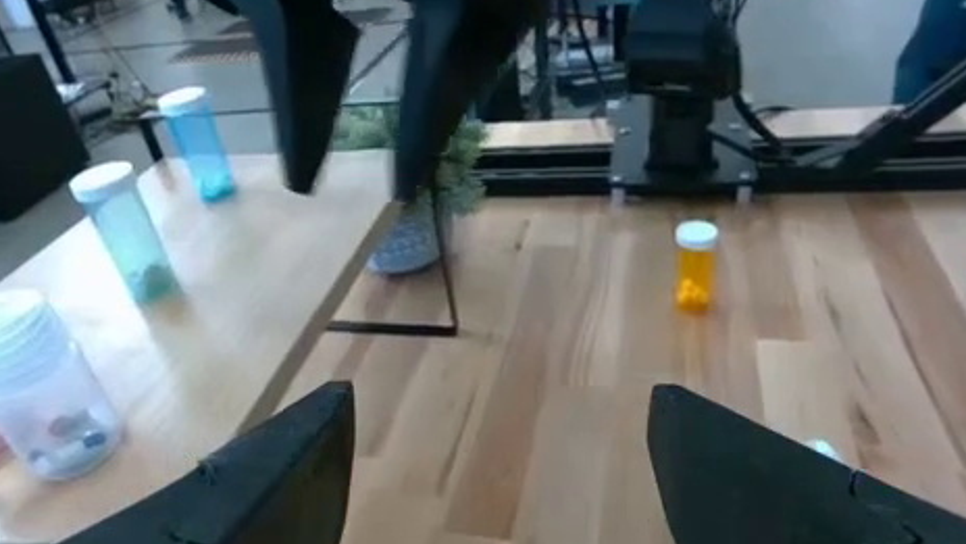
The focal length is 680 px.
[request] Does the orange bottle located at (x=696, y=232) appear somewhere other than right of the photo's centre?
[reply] no
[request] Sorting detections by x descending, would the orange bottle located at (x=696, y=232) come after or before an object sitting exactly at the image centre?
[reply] before
